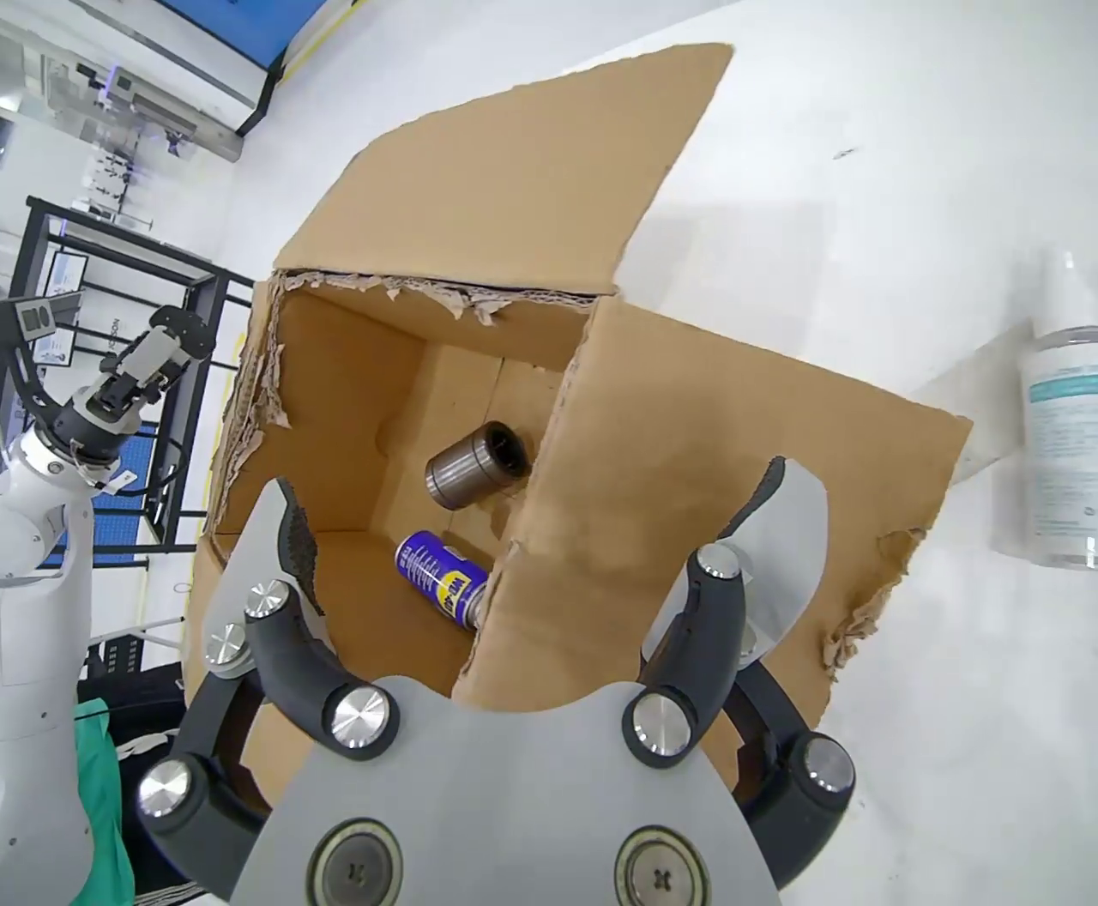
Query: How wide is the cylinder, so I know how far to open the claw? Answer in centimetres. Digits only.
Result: 4.9
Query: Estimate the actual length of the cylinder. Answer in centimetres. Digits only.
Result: 8.6
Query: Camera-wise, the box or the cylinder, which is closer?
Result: cylinder
